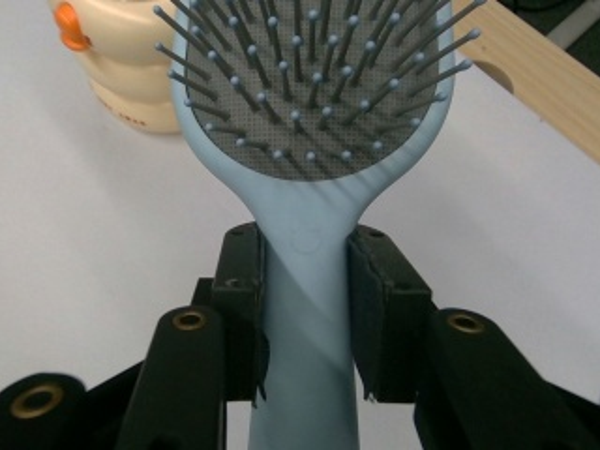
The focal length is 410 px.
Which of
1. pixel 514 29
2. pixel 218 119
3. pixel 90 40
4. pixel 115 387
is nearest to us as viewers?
pixel 115 387

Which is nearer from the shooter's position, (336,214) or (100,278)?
(336,214)

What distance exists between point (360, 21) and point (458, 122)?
0.786ft

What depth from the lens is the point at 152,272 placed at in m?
0.237

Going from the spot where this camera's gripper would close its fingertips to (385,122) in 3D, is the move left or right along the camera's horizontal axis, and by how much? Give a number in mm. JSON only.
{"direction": "right", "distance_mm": 20}

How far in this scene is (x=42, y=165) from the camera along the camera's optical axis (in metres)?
0.250

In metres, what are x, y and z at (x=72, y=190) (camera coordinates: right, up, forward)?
(-0.146, 0.022, 0.247)

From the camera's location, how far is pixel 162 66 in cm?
20.9

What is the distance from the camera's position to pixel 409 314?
7.1 cm

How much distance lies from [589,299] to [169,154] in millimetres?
282

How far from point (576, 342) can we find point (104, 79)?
1.039ft

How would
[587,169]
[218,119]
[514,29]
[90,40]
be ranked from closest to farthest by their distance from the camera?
[218,119], [90,40], [587,169], [514,29]

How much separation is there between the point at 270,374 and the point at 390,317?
1.08 inches

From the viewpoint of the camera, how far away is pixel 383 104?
8.9cm

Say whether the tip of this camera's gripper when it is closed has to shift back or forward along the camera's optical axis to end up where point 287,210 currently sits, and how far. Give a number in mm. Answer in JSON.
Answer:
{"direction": "back", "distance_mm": 27}

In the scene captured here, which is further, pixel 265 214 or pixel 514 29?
pixel 514 29

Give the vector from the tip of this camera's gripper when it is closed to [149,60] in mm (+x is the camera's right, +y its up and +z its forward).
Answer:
(-76, 91, 89)

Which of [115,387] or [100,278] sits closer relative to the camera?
[115,387]

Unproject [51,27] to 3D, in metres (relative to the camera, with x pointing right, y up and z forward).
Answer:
(-0.186, 0.148, 0.287)

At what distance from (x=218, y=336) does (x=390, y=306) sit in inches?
1.16

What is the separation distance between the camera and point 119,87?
0.729 ft

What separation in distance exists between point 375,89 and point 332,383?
6.2 centimetres

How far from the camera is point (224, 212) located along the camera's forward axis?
0.256m

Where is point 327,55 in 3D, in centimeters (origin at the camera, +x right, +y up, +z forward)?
(0.5, 3.4, 8.2)

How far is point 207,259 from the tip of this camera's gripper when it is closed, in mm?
144

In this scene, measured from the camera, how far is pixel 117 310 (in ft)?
0.746

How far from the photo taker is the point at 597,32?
51.79 inches
